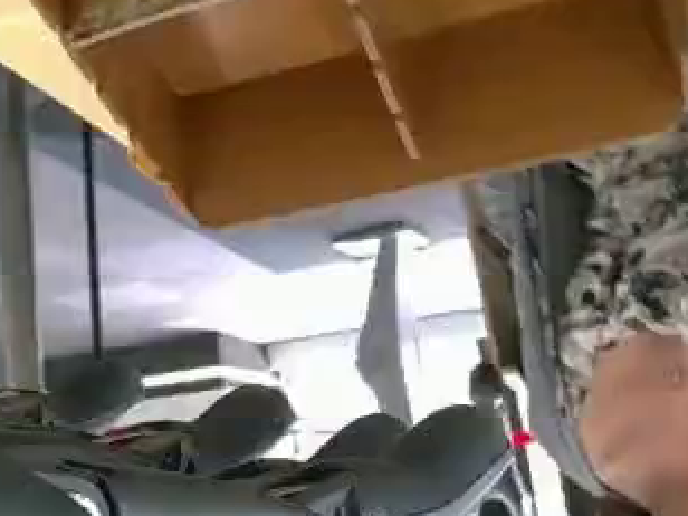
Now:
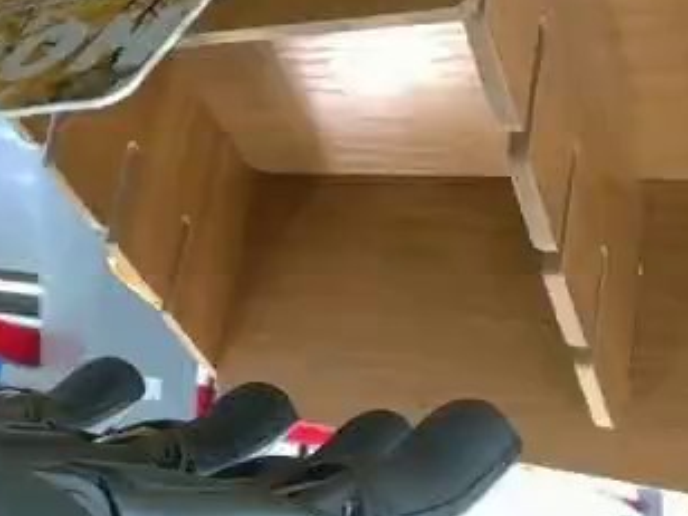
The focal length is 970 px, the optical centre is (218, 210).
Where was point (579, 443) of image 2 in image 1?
[403, 175]
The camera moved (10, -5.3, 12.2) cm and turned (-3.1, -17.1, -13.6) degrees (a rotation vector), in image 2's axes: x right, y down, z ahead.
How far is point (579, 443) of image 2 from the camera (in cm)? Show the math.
In image 1: (403, 175)
Lens distortion: small
Without the rotation = (403, 175) rotated by (3.1, 17.1, 13.6) degrees = (740, 202)
Disparity in y = 202 - 443 = -241 px
Pixels from centre = 202 - 210 = -8 px
Depth = (focal length × move down - pixels from centre × move ahead) / disparity = (970 × (-5.3) - (-8) × 12.2) / (-241) = (-5141 - (-97.6)) / (-241) = -5043.4 / (-241) = 20.9 cm
